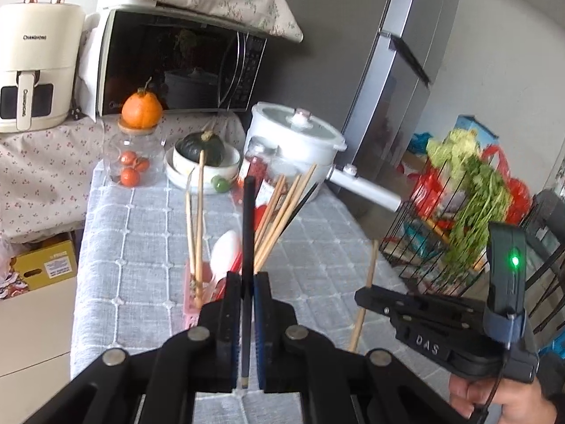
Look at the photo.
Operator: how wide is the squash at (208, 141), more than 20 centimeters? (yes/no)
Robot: no
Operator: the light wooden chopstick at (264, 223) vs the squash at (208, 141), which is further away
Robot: I'd go with the squash.
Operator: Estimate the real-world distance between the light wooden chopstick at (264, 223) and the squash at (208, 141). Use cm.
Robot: Roughly 32.5 centimeters.
